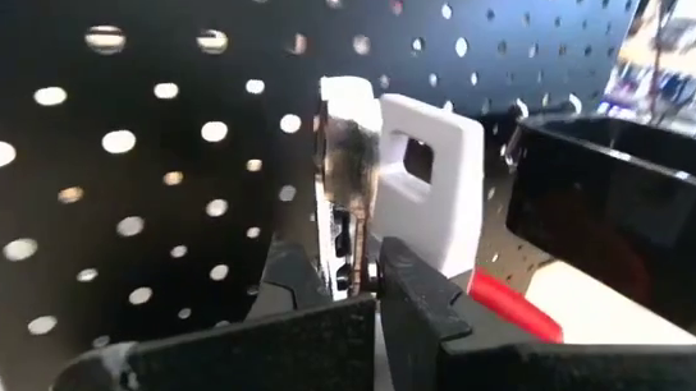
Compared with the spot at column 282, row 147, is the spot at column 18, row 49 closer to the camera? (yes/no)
yes
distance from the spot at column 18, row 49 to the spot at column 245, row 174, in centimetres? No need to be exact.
roughly 7 centimetres
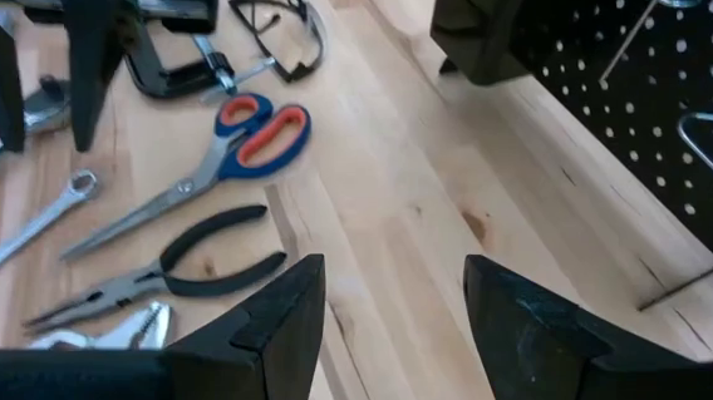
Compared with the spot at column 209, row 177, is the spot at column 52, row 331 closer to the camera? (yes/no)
yes
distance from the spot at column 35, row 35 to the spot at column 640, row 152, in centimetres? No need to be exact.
roughly 54 centimetres
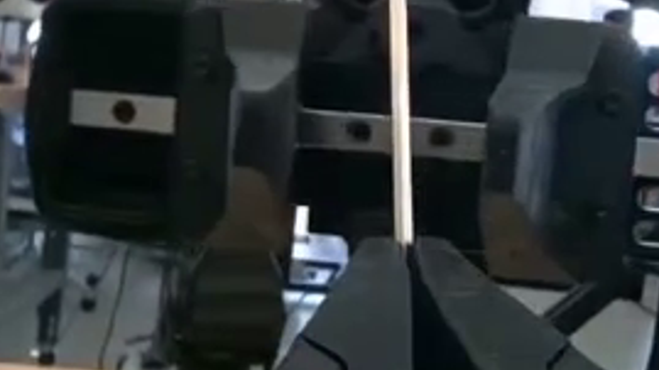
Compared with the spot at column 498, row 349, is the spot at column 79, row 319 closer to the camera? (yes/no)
no
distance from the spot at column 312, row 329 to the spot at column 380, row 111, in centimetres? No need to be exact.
roughly 13 centimetres
